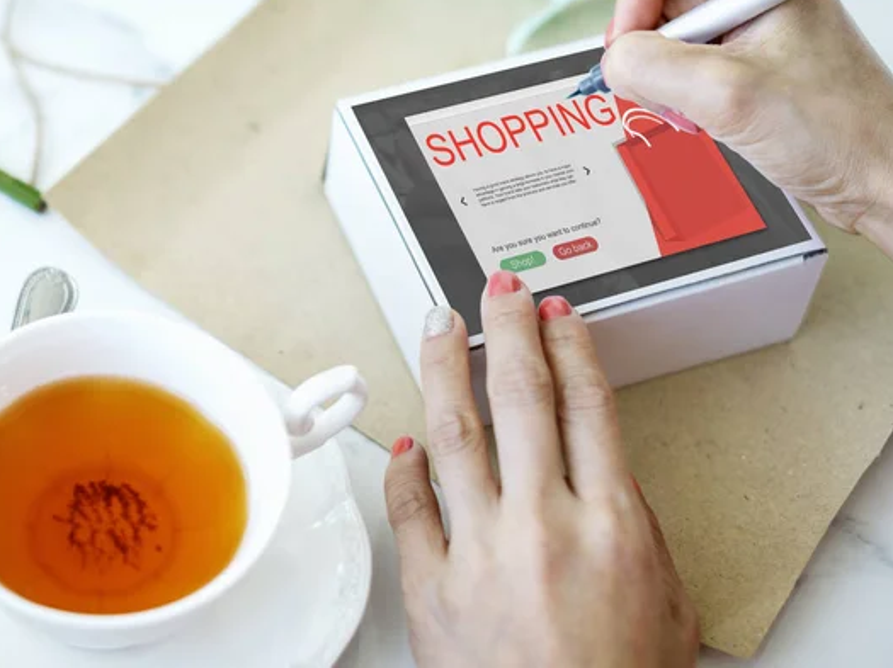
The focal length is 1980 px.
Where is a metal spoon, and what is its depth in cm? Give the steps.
Position in the image: (45, 296)
Edge pixels: (12, 327), (72, 277)
Apparent size = √((72 - 12)² + (327 - 277)²) = 78 px
True size ≈ 2.5 cm
Distance = focal length × true size / apparent size = 1980 × 2.5 / 78 = 63.5 cm
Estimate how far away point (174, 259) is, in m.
0.660
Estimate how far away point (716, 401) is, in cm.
65.2
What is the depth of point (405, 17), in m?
0.732
